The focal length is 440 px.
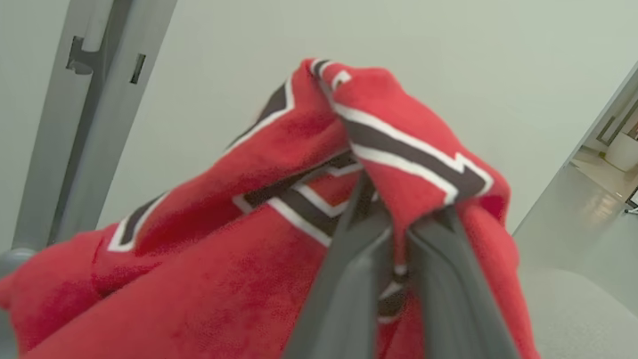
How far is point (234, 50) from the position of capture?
513 mm

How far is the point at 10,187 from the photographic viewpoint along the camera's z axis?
0.51 metres

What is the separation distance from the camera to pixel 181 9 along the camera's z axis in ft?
1.53

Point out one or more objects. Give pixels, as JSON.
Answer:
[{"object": "lettered red jersey", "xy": [215, 308]}]

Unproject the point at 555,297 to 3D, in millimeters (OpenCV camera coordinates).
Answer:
(449, 227, 804)

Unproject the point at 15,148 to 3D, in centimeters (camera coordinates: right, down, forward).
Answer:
(-31.1, -3.4, 49.1)

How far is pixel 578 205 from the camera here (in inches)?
113.26

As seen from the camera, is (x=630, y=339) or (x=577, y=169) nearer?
(x=630, y=339)

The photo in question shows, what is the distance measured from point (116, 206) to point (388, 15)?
41.7 centimetres

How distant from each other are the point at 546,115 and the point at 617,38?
0.22 m

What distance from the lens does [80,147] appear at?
522 mm

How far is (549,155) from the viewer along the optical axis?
88.3 centimetres

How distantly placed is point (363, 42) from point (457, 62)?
173 millimetres

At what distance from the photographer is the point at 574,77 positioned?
2.548ft

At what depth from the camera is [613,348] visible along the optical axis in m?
0.73

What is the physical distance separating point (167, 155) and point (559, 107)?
2.326ft

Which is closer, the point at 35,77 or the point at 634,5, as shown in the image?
the point at 35,77

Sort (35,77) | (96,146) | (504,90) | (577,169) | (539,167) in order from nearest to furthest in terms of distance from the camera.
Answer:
(35,77)
(96,146)
(504,90)
(539,167)
(577,169)
